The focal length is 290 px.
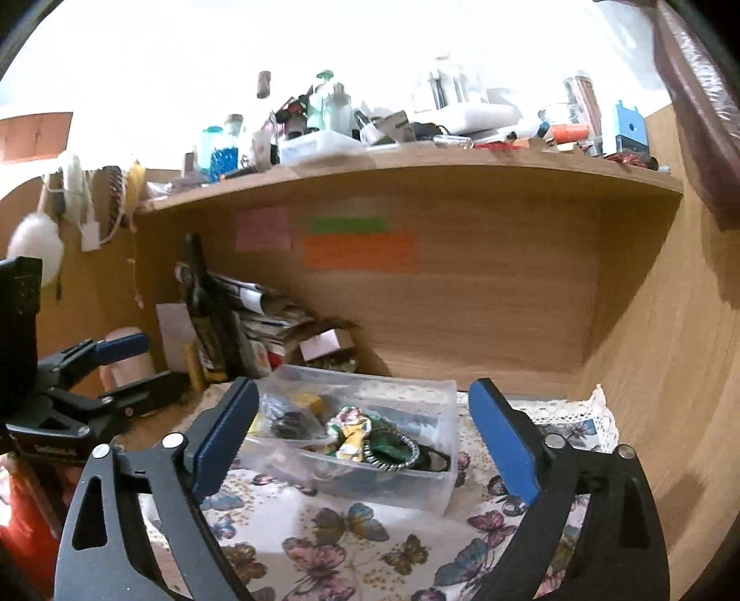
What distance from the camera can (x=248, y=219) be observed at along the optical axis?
1.771ft

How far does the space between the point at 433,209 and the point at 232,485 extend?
18.76 inches

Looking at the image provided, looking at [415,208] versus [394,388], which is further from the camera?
[415,208]

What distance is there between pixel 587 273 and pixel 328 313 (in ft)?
1.536

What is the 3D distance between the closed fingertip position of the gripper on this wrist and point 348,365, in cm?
35.7

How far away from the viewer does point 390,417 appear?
400mm

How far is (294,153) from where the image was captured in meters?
0.227

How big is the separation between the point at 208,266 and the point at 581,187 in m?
0.727

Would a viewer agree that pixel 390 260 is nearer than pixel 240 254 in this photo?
Yes

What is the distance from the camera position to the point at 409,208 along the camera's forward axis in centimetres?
43.1

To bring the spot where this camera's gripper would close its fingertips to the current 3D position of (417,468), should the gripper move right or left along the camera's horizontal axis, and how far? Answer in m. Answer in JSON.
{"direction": "right", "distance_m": 0.050}

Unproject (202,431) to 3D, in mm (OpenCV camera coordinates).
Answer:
(-50, 39, 73)

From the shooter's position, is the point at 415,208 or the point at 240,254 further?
the point at 240,254

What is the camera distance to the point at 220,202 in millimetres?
390

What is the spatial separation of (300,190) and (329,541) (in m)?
0.412

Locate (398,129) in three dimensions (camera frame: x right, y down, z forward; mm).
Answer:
(29, -148, 204)

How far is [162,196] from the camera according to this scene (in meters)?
0.340

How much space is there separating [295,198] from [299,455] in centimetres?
38.1

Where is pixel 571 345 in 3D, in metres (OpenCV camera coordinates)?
(0.357, 0.066, 0.391)

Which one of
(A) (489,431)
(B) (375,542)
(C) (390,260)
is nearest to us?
(A) (489,431)

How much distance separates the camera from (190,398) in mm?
447

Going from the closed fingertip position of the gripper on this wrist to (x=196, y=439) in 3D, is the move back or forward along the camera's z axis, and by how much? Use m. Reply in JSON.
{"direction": "back", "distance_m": 0.061}

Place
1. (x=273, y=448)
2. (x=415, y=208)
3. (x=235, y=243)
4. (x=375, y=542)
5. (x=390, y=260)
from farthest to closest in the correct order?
(x=235, y=243) → (x=390, y=260) → (x=415, y=208) → (x=273, y=448) → (x=375, y=542)

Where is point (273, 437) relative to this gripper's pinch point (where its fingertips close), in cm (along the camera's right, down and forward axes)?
(-9.2, 9.6, 12.9)

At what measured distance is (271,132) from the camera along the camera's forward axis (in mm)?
300

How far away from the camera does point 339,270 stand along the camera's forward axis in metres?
0.505

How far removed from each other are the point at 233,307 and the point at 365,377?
252 millimetres
